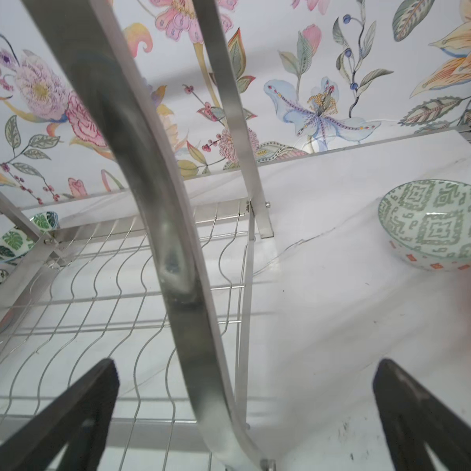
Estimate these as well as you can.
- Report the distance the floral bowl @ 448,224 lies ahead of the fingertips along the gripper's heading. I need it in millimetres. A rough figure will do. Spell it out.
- two hundred twenty-seven millimetres
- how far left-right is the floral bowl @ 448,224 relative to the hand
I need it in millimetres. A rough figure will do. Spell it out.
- right: two hundred forty-six millimetres
